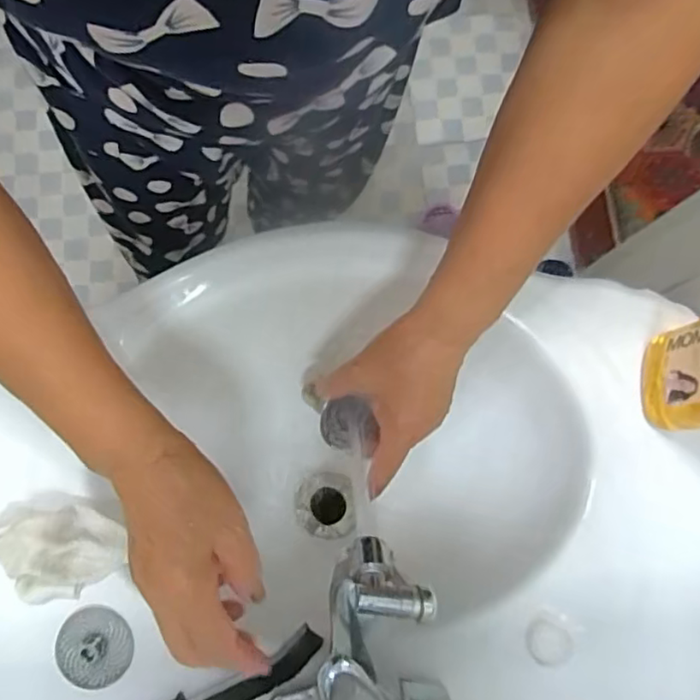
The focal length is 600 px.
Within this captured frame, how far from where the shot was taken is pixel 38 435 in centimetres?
41.8

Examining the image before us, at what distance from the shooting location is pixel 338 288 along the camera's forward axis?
0.500 m

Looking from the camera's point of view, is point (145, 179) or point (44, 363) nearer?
point (44, 363)

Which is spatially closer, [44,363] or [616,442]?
[44,363]

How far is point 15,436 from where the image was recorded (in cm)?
41.4

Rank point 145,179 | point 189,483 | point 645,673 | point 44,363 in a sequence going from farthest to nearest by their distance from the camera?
point 145,179
point 645,673
point 189,483
point 44,363

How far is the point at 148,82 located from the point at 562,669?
0.498 m

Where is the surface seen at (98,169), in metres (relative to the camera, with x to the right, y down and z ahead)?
(-0.250, -0.176, 0.565)

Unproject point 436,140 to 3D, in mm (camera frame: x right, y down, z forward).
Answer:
(168, -444, 1354)

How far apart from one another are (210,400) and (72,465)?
12.6cm

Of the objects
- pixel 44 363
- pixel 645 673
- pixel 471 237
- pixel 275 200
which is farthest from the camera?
pixel 275 200

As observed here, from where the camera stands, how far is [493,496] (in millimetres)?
514

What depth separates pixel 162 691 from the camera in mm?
399

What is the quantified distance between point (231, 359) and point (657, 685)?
0.396m

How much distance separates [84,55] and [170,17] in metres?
0.175

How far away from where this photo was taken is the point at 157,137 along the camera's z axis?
0.484 meters

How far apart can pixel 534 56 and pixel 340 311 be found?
245mm

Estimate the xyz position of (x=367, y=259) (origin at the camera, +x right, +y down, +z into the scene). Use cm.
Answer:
(0.8, -7.0, 48.7)

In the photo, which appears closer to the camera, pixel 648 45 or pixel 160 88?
pixel 648 45

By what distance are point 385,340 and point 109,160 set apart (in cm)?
33.5

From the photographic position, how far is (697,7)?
0.915ft

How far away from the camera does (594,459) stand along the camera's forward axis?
19.39 inches

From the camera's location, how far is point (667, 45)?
288 millimetres
